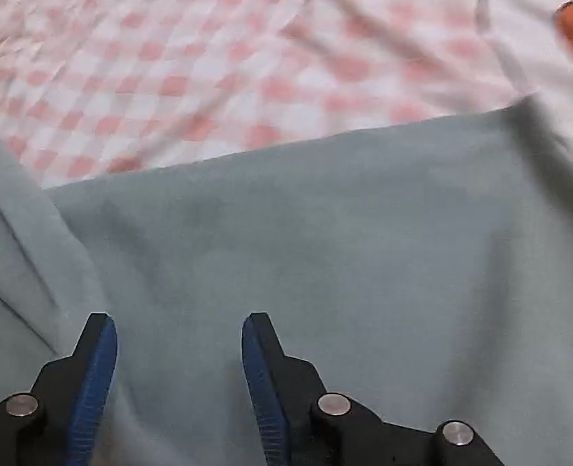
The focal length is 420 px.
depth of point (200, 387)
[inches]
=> Maybe 6 inches.
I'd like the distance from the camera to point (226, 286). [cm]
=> It's roughly 17 centimeters from the lens.
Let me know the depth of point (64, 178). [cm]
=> It's about 23 centimeters away.
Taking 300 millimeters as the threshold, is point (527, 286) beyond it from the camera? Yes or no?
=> No.
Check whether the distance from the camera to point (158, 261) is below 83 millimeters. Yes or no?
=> No.
